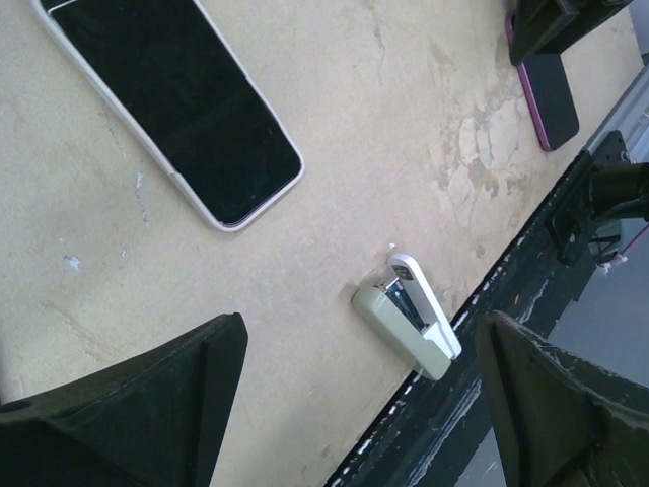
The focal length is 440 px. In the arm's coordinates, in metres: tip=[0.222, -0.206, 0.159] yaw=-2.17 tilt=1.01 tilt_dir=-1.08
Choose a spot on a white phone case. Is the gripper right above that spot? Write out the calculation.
White phone case: pixel (48, 20)
Spot straight below the gripper: (225, 289)
Gap right in the image: about -0.091 m
Gap up in the image: about 0.133 m
Image right, in the arm's axes = (cos(yaw), sin(yaw)) = (cos(-2.17), sin(-2.17)) = (-0.564, -0.826)
Image up, in the arm's axes = (-sin(yaw), cos(yaw)) = (0.826, -0.564)
Move = gap right * image right + gap up * image up = -0.091 * (-0.564, -0.826) + 0.133 * (0.826, -0.564) = (0.161, 0.000) m
Target = tip + move = (0.222, -0.206) + (0.161, 0.000) = (0.383, -0.206) m
Distance to move = sqrt(0.161^2 + 0.000^2) = 0.161 m
Lined up (within 0.02 m)? 0.161 >= 0.02, so no
